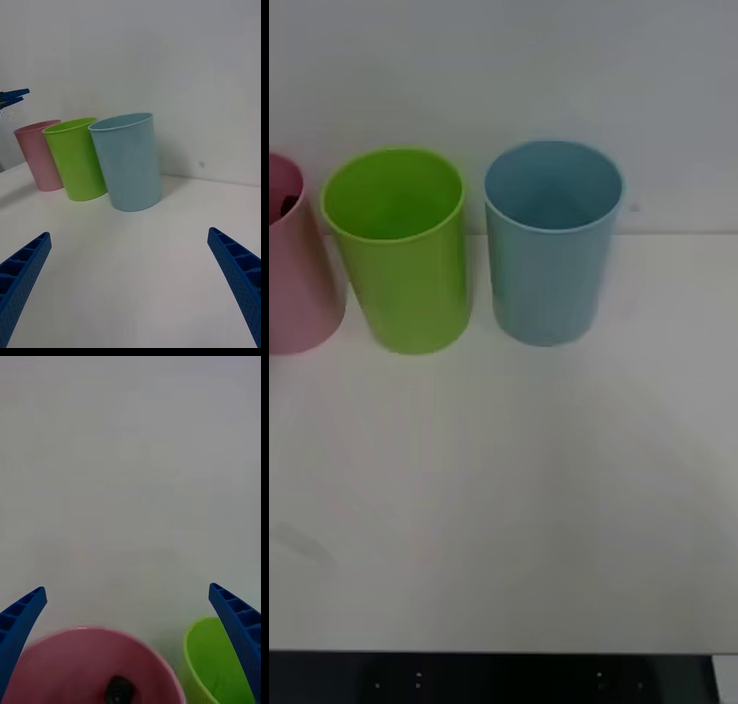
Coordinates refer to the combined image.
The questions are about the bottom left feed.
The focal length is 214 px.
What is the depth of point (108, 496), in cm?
28.7
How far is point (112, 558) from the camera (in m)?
0.311
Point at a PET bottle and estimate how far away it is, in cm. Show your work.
Pixel: (121, 690)
Edge pixels: (106, 690), (134, 690)
Size in the image = 134 − 106 = 28 px
True size ≈ 3.3 cm
Distance = focal length × true size ÷ size in the image = 214 × 3.3 ÷ 28 = 25.2 cm
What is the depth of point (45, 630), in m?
0.316
